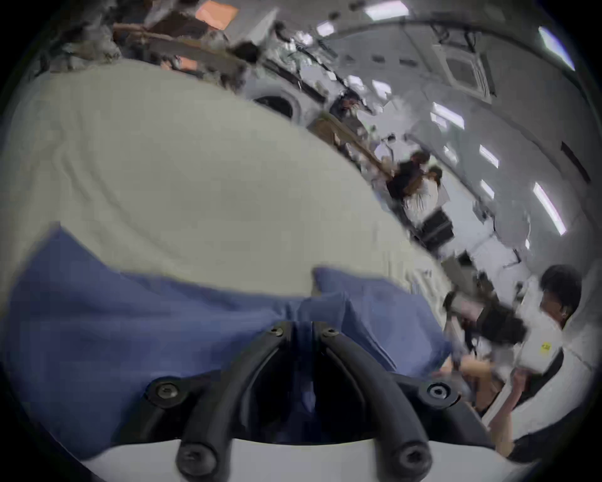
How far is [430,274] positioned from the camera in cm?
55.1

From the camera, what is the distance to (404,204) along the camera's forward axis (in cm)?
163.7

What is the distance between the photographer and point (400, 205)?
5.428 ft

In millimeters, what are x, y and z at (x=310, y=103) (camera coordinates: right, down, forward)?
(64, -996, 1041)

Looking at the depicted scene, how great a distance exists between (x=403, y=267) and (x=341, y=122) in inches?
51.01

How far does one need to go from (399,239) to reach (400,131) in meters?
7.004

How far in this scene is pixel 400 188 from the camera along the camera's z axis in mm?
1489

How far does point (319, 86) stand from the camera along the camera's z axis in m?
1.039

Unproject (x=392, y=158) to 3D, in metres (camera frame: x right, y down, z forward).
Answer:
(1.134, -1.042, 1.895)

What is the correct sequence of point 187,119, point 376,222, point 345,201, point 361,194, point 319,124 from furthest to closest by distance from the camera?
point 319,124 → point 361,194 → point 376,222 → point 345,201 → point 187,119

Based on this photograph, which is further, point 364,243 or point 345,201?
point 345,201

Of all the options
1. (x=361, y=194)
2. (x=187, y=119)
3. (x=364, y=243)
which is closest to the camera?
(x=187, y=119)

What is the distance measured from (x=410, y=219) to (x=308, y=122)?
4.771 ft

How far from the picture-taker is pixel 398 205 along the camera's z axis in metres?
1.659

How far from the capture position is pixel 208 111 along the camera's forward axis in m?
0.272

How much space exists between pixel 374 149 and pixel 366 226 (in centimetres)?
171.0

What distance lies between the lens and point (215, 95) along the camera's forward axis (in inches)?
15.12

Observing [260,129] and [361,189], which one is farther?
[361,189]

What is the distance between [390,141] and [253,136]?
459.3cm

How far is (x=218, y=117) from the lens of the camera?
10.90 inches

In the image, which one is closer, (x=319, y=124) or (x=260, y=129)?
(x=260, y=129)

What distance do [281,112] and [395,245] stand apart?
47.69 inches

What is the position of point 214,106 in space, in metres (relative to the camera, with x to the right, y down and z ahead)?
(-0.201, -0.315, 0.307)
